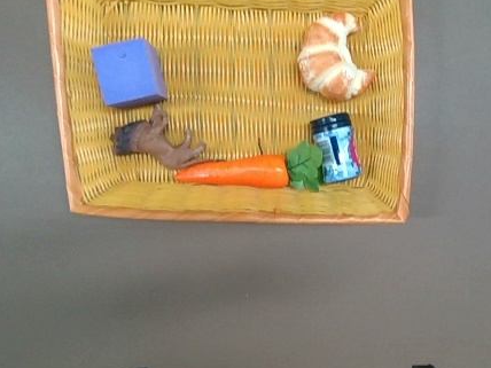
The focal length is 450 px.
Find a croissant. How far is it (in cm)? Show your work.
Pixel: (328, 71)
Edge pixels: (319, 20), (346, 99)
Apparent size = √((346 − 319)² + (99 − 20)²) = 83 px
True size ≈ 9.5 cm
Distance from the camera = focal length × true size / apparent size = 450 × 9.5 / 83 = 51.5 cm
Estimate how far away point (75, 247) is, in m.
0.579
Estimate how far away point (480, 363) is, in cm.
61.8
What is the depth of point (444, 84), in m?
0.566
